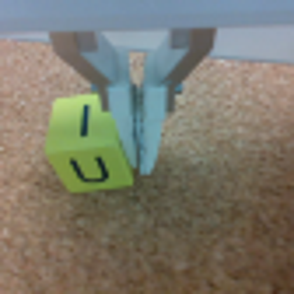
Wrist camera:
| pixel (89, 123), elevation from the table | 4 cm |
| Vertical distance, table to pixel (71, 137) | 4 cm |
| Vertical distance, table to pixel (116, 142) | 4 cm |
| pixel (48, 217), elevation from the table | 0 cm |
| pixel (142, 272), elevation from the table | 0 cm |
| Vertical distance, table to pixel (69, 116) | 4 cm |
